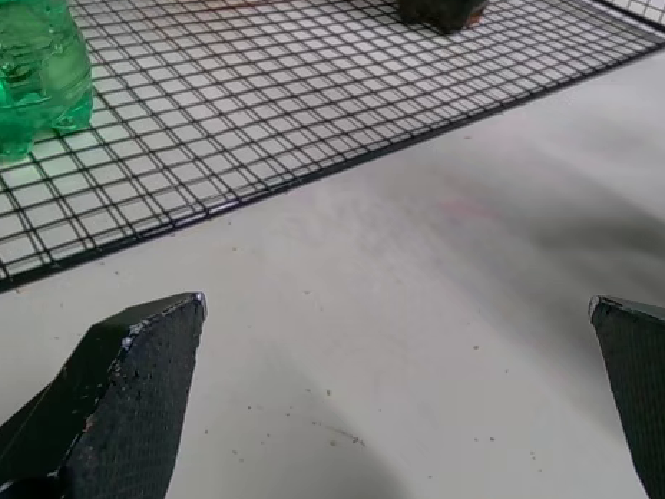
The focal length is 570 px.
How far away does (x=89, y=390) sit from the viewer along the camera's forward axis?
66 millimetres

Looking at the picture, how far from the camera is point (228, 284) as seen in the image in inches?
6.76

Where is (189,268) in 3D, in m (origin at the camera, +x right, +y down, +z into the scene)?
(-0.043, 0.006, 0.174)

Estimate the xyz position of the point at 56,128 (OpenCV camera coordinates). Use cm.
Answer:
(-10.2, -4.5, 21.1)

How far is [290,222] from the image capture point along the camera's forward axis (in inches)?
7.72

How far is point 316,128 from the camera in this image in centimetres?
24.2

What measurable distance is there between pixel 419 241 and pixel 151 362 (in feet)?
0.43

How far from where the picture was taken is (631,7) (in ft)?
1.34

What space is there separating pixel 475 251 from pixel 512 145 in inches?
3.12

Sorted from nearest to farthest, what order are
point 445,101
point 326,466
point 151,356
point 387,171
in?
point 151,356 → point 326,466 → point 387,171 → point 445,101

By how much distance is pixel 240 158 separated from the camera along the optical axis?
0.725ft

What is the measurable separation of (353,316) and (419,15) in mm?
229

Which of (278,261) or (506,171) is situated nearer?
(278,261)

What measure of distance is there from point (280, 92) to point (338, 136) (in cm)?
4.2

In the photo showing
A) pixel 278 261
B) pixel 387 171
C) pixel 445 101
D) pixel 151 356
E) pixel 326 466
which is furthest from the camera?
pixel 445 101

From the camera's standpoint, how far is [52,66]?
197mm

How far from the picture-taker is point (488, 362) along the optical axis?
0.16 m

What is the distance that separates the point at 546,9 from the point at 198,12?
0.771ft

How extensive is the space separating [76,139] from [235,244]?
84 millimetres

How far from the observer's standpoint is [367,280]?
0.592 feet

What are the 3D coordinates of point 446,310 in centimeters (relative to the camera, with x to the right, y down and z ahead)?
(3.5, 1.9, 17.5)

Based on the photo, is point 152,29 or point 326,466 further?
point 152,29

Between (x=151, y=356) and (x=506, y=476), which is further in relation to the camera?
(x=506, y=476)
